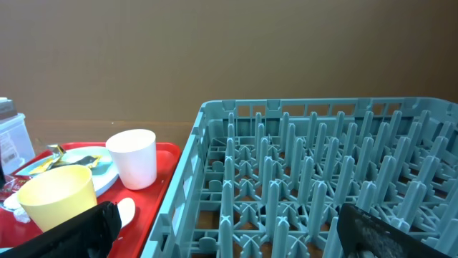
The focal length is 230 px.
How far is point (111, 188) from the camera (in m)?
0.381
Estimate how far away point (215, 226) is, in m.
0.321
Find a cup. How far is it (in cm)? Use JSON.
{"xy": [131, 145], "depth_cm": 37.1}
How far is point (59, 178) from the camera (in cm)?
29.3
